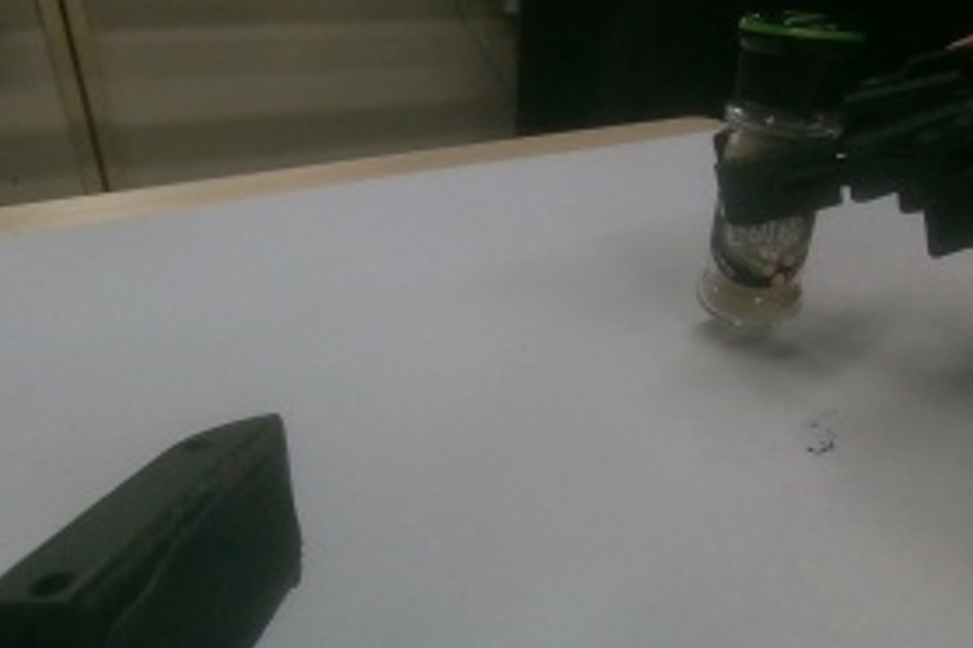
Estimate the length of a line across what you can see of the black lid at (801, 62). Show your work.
Physical size ≈ 3.6 cm
Edges: (741, 59), (853, 66)
Size in the image = sqrt((853 - 741)^2 + (66 - 59)^2) = 112 px
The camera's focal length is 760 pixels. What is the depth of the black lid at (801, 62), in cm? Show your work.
Distance = focal length * physical size / size in the image = 760 * 3.6 / 112 = 24.4 cm
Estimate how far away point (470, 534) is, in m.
0.207
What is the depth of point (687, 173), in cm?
51.2
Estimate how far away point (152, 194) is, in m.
0.447
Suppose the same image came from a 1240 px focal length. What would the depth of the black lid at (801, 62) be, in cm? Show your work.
Distance = focal length * physical size / size in the image = 1240 * 3.6 / 112 = 39.9 cm
